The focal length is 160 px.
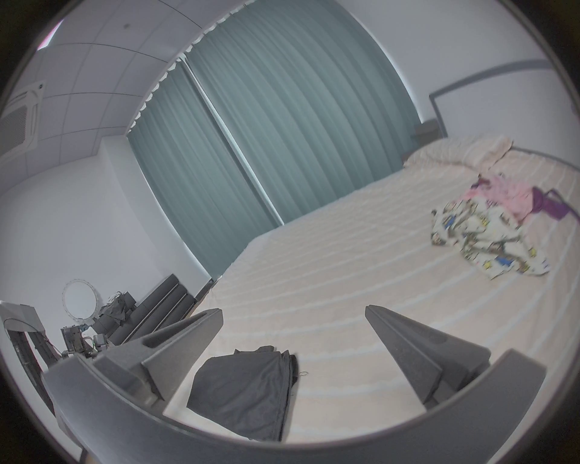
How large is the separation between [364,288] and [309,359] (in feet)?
0.741

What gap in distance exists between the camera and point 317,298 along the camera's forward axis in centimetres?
44.4

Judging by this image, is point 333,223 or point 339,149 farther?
point 339,149

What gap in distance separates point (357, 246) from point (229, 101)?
5.922 ft

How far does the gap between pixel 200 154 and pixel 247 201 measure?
81.0 cm

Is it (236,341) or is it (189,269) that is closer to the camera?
(236,341)

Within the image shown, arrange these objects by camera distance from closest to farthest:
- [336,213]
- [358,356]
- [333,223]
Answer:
1. [358,356]
2. [333,223]
3. [336,213]

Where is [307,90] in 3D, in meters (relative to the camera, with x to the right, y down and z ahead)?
(0.161, -1.301, 1.130)

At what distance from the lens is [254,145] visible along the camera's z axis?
1440 mm

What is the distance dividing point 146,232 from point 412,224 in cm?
275.7

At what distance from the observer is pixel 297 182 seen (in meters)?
1.537

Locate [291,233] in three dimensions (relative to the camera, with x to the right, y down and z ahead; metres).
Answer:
(0.013, 0.014, 1.099)

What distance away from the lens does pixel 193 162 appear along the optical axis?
63.40 inches

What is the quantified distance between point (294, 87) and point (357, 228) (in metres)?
1.432

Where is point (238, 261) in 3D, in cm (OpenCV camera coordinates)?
(-40.6, 23.2, 118.9)

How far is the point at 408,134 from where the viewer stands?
1169mm

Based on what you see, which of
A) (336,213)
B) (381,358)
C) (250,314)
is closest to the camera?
(381,358)

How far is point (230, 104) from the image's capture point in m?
1.279

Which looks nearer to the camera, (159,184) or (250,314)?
(250,314)

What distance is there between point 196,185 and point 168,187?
56.8cm

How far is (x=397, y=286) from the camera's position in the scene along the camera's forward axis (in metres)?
0.324

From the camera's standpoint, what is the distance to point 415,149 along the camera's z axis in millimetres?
1131

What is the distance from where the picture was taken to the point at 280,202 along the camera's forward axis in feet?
5.419
